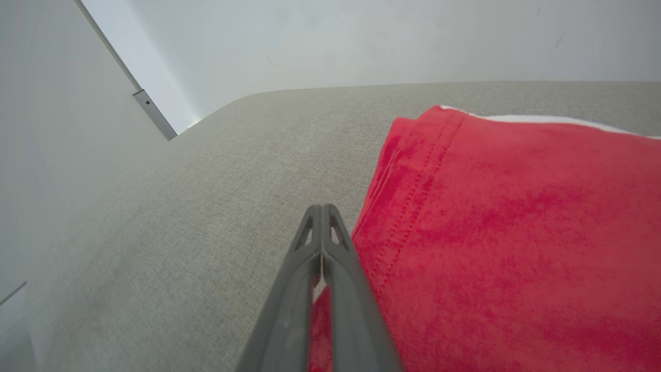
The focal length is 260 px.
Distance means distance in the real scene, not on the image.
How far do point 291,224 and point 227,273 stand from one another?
2.27 inches

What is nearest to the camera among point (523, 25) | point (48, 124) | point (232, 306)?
point (232, 306)

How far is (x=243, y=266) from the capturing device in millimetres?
182

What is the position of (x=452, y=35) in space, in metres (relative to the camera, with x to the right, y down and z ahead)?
(0.198, -0.276, 0.402)

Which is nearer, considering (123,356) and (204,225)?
(123,356)

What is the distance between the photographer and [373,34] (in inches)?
18.34

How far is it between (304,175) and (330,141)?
5.8 cm

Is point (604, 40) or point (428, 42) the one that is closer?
point (604, 40)

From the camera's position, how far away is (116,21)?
68.3 cm

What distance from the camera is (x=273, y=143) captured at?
1.039 feet

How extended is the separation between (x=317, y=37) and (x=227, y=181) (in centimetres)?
41.8

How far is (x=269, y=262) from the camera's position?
175 millimetres

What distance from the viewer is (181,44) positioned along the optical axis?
2.530 feet

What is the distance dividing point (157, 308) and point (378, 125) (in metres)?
0.254

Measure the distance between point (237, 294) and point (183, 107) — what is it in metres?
0.957

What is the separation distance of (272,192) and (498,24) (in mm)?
418

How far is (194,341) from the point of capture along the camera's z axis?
15.6 centimetres

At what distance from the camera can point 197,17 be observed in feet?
2.187

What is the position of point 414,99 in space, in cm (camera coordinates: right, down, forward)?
(9.9, -12.4, 29.6)

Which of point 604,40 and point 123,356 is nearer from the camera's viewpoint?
point 123,356

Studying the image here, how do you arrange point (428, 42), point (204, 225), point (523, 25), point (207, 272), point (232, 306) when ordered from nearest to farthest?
point (232, 306) < point (207, 272) < point (204, 225) < point (523, 25) < point (428, 42)

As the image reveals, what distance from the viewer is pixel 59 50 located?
574mm

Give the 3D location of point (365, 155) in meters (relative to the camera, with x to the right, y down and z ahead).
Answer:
(0.032, -0.046, 0.229)
